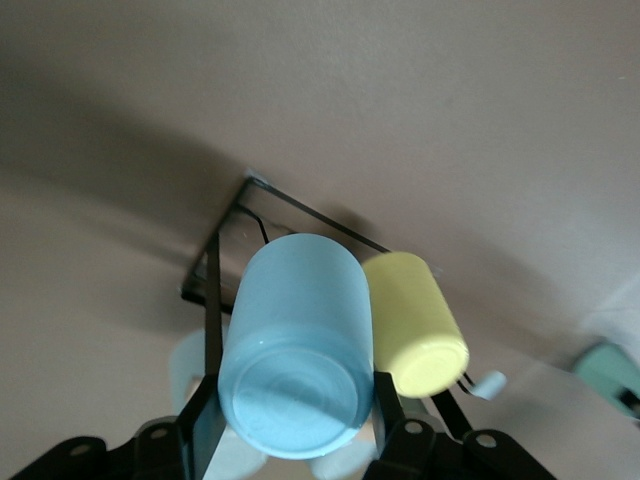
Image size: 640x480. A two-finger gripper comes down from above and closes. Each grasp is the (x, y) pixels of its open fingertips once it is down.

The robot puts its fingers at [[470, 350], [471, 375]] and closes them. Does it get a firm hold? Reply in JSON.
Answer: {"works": true}

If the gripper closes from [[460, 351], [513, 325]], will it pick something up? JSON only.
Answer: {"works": false, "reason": "misses"}

